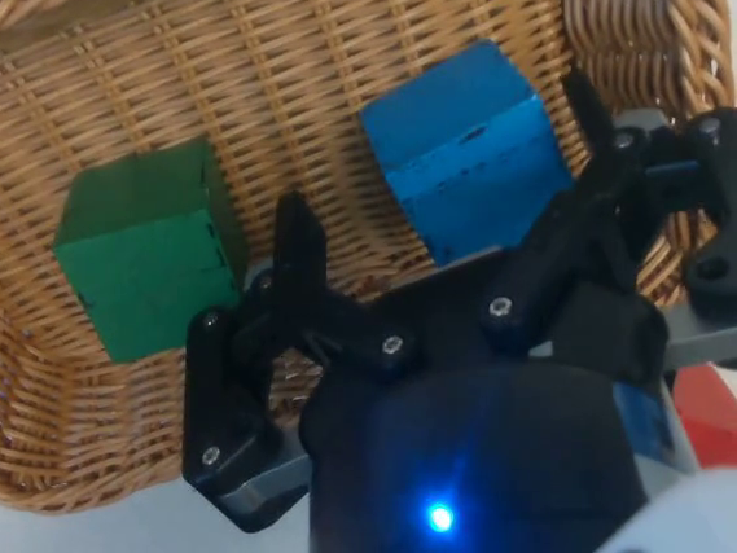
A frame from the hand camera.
How wide does the green block at pixel [149, 249] measure? 0.064 m.
The red block at pixel [705, 411] vs the blue block at pixel [465, 158], which is nearer the lens? The blue block.
What's the camera depth reading for the woven wicker basket at pixel [25, 359]? 0.322 m.
